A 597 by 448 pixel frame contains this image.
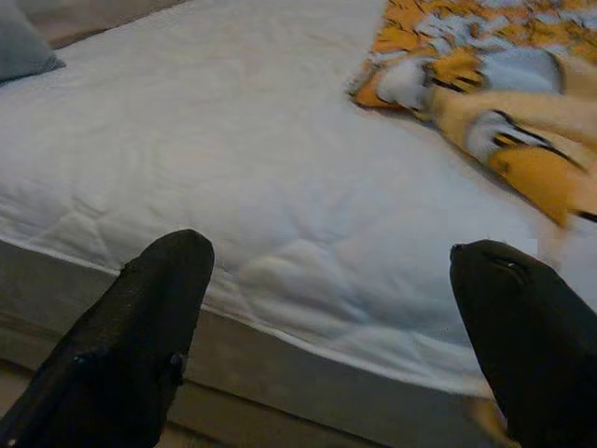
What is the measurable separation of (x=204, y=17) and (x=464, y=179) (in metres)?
0.85

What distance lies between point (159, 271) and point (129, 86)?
638 mm

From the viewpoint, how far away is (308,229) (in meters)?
0.37

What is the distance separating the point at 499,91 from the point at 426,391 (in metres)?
0.31

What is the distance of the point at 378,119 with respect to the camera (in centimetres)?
49.5

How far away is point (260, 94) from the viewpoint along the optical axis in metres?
0.57

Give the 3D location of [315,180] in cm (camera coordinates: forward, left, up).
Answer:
(40.6, -1.2, 4.7)

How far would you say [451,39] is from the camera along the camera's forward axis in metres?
0.69

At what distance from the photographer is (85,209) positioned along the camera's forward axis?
428 millimetres

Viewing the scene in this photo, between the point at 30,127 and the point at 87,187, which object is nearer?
the point at 87,187

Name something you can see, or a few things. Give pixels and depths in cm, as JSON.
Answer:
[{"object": "white mattress", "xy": [242, 159], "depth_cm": 44.1}]

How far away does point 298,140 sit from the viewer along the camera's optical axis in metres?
0.46

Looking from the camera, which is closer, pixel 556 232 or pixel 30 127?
pixel 556 232

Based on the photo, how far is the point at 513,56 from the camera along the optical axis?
1.374 ft

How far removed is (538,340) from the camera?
2.64 inches

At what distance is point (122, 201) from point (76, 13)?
2.443ft

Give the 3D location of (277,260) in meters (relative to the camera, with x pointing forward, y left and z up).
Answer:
(0.365, 0.026, -0.034)

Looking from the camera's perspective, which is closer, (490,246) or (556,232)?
(490,246)
